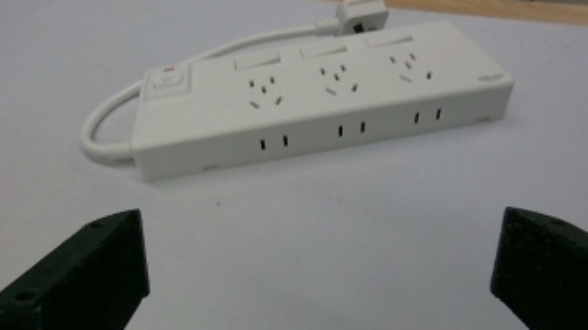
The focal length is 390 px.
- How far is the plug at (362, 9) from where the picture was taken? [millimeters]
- About 272 millimeters.
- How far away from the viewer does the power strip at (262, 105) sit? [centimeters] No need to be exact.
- About 22 centimeters.
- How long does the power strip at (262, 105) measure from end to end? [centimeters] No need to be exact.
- About 21 centimeters.
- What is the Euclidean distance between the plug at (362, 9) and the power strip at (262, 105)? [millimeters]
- About 120 millimeters.
